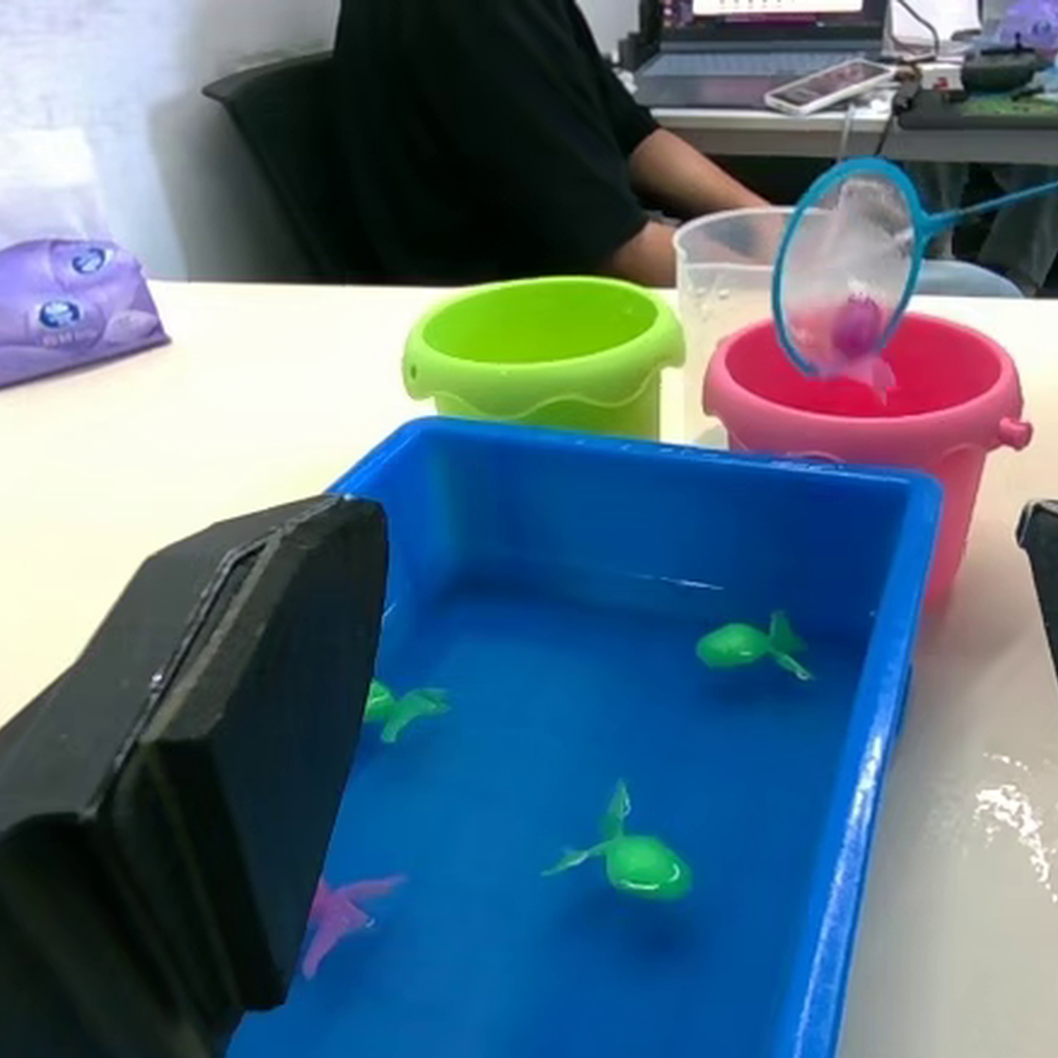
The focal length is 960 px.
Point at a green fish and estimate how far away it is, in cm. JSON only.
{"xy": [733, 646], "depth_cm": 33.0}
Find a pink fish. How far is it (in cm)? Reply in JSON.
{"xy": [334, 919], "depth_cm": 25.7}
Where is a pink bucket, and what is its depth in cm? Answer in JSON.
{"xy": [807, 416], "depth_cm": 32.4}
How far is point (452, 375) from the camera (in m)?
0.369
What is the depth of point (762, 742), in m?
0.305
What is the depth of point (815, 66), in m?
1.354
